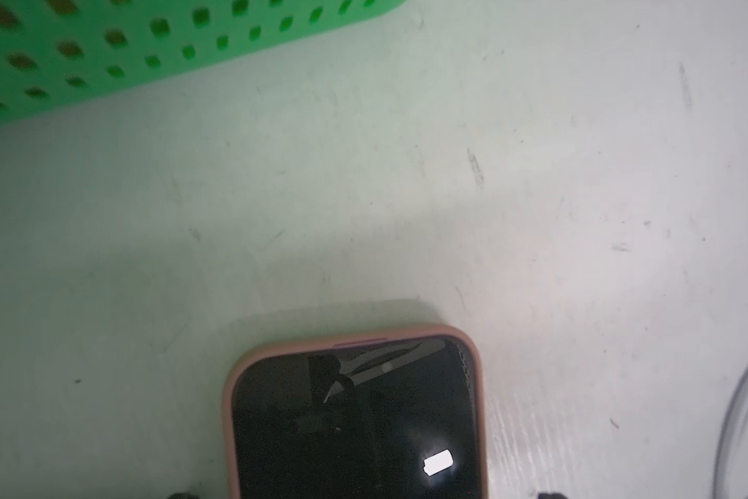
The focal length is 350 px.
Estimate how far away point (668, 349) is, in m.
0.142
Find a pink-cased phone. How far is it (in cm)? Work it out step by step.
Location: (358, 457)
Edge pixels: (228, 473), (485, 458)
Apparent size = sqrt((485 - 228)^2 + (473 - 458)^2) = 257 px
Actual size ≈ 7.9 cm
Distance = focal length * actual size / apparent size = 350 * 7.9 / 257 = 10.8 cm
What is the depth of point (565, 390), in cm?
13.0
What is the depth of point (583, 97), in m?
0.130
